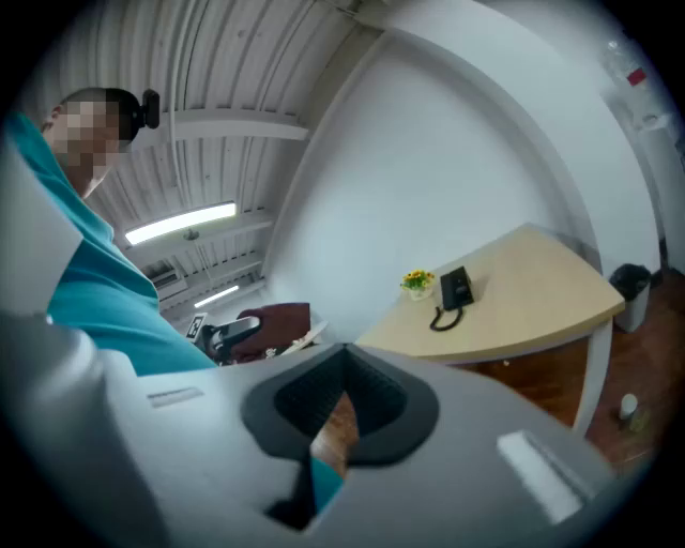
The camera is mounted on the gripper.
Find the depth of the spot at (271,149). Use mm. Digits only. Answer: 1603
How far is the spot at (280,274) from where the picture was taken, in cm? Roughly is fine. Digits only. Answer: 360
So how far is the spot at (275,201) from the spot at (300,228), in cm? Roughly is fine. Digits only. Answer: 64
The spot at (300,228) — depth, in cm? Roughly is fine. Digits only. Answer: 236
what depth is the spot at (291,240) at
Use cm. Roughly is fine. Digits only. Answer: 267
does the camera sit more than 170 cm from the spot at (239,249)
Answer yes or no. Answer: Yes
